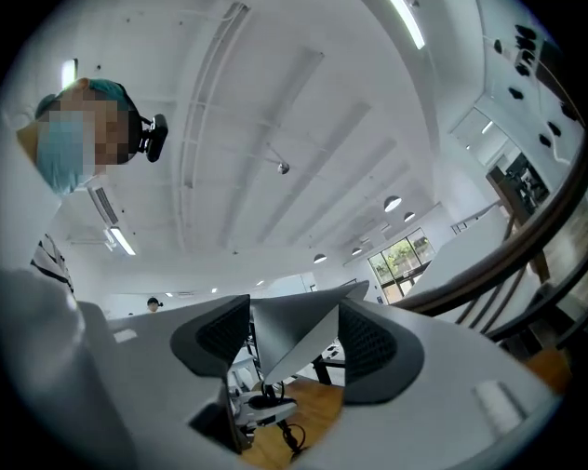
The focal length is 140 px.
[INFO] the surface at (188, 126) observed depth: 1.4 metres
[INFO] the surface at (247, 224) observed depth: 4.1 metres
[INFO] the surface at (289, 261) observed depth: 5.9 metres
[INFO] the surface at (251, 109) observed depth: 1.7 metres
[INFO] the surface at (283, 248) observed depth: 5.9 metres
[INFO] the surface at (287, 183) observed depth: 3.4 metres
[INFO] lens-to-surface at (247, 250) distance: 5.2 metres
